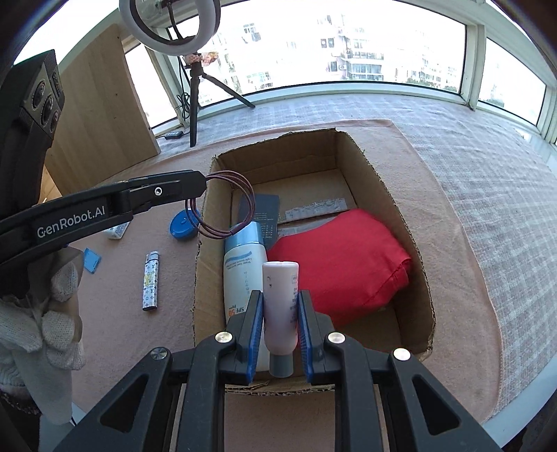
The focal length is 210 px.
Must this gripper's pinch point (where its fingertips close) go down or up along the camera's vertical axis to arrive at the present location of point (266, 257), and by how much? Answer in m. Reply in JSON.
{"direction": "up", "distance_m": 0.021}

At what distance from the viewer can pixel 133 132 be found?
39.4 cm

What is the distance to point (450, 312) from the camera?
0.16 meters

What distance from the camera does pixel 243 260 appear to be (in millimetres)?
194

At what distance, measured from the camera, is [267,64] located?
424 mm

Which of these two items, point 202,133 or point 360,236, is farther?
point 202,133

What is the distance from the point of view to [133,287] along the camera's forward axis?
248 mm

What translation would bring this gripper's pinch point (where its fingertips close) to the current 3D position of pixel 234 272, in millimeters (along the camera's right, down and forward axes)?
(-42, -8, 62)

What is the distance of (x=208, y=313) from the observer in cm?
16.3

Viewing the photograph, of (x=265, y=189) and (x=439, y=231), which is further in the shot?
(x=265, y=189)

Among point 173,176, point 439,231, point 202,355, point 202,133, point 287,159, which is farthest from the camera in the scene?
point 202,133

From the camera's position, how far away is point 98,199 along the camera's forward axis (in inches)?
2.19

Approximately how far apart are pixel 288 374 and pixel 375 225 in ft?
0.43

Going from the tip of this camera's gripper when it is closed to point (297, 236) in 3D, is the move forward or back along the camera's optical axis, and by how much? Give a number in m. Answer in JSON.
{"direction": "forward", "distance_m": 0.061}

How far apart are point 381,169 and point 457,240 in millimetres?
150

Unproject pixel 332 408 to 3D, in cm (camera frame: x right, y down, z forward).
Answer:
(4.6, 14.6, 14.2)

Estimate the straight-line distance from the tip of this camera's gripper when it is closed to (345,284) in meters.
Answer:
0.05

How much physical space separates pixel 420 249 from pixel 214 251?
220 millimetres

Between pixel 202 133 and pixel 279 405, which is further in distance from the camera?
pixel 202 133

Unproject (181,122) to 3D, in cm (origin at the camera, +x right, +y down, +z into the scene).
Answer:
(-28.2, -34.0, 50.0)

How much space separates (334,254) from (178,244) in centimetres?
21.1

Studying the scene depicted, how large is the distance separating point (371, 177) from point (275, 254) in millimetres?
121

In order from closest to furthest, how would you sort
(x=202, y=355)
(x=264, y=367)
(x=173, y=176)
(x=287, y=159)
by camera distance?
(x=202, y=355), (x=173, y=176), (x=264, y=367), (x=287, y=159)

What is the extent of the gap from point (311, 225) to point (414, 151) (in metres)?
0.24

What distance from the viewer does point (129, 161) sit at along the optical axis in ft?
1.49

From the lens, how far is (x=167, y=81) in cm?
37.2

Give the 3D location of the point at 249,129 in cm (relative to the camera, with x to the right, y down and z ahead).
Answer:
(-6.5, -23.8, 40.9)
